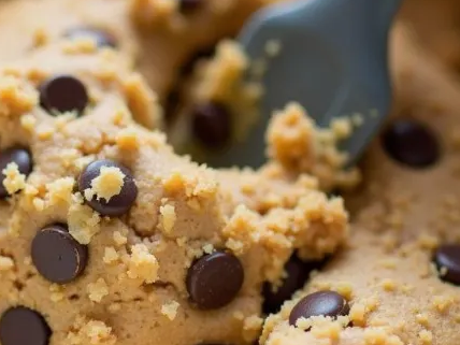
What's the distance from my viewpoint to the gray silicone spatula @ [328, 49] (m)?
Its depth is about 0.357 meters.
